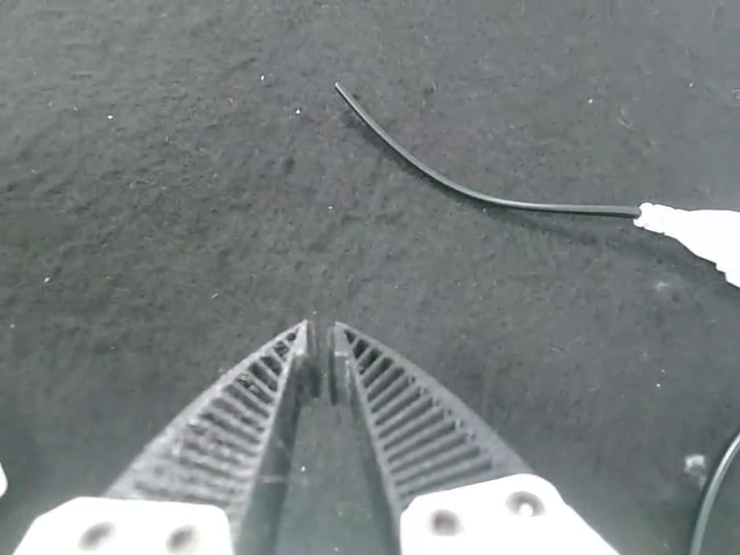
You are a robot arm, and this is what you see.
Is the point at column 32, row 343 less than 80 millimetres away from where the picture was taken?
no
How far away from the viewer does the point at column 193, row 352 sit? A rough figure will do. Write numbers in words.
one hundred eighty millimetres
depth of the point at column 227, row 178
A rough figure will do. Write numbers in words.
two hundred two millimetres
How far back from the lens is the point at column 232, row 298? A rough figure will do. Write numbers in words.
one hundred eighty-six millimetres
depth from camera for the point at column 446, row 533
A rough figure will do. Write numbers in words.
seventy-two millimetres
